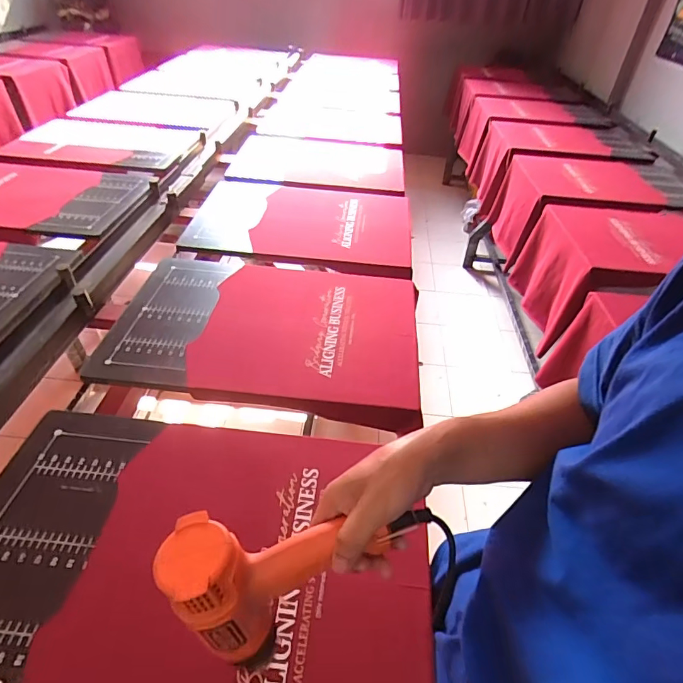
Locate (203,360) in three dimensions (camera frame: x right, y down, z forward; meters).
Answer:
(-0.267, 0.037, 0.869)

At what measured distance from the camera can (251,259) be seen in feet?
3.947

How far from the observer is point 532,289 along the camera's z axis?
1.595 m

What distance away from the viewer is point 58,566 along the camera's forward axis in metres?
0.551

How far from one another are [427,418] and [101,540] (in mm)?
1518

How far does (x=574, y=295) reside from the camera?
1258mm

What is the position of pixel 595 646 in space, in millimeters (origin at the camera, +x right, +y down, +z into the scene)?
(156, 188, 277)

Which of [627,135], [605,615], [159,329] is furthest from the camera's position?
[627,135]

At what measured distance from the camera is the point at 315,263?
1207 millimetres

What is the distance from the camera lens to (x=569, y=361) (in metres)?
1.166

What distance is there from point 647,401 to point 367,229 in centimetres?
107.8

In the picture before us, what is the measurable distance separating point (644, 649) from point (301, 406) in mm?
607

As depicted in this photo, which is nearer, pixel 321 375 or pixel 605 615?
pixel 605 615

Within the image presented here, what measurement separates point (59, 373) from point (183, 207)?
1247 mm

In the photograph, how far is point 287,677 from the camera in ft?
1.570

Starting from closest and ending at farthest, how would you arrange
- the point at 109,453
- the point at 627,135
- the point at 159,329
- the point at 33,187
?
the point at 109,453 → the point at 159,329 → the point at 33,187 → the point at 627,135

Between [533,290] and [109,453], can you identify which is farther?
[533,290]

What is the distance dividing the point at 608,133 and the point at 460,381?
1.485 metres

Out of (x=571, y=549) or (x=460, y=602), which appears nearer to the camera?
(x=571, y=549)

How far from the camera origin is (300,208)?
1354 millimetres

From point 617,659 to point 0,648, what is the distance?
589mm

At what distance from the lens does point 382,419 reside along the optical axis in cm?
80.4

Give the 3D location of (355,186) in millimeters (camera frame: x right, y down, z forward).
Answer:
(49, -560, 1624)
